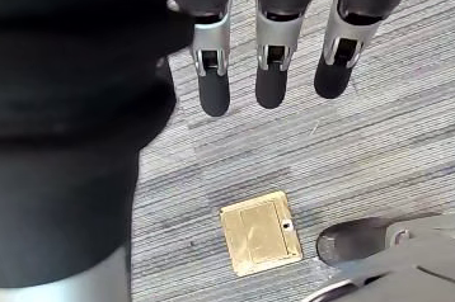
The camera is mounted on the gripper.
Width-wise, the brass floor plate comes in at 11.3 cm.
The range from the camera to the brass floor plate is 61.7 cm.
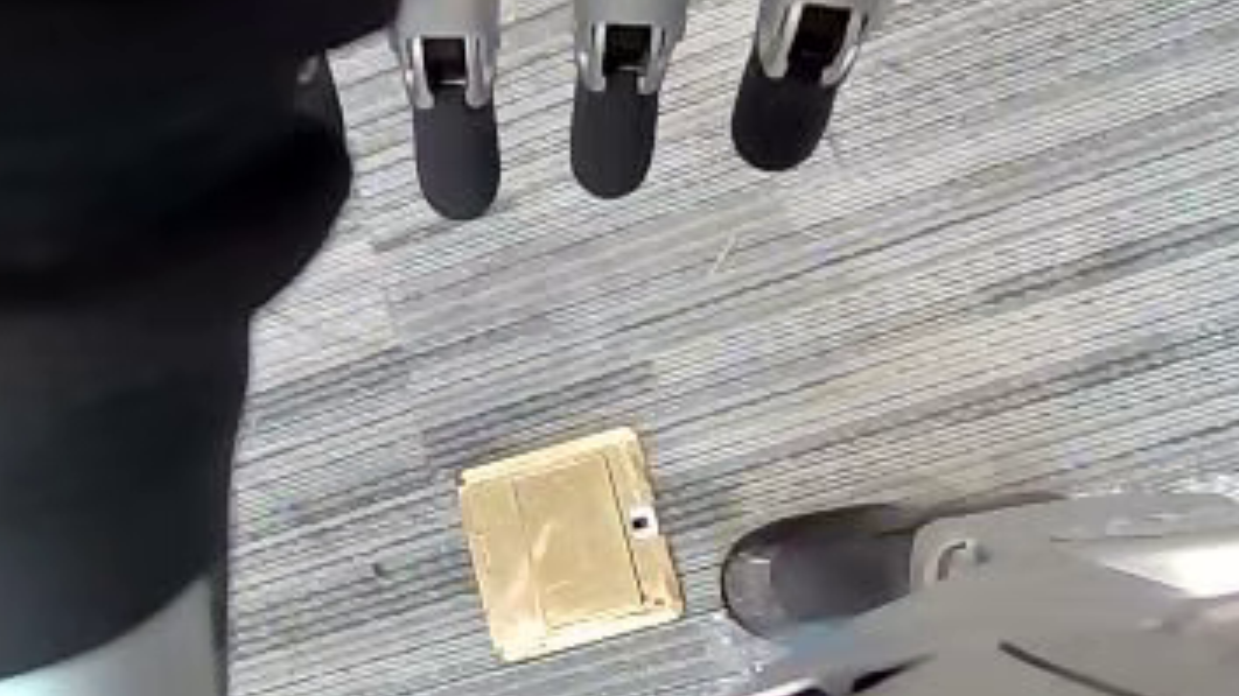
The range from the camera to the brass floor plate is 61.6 cm.
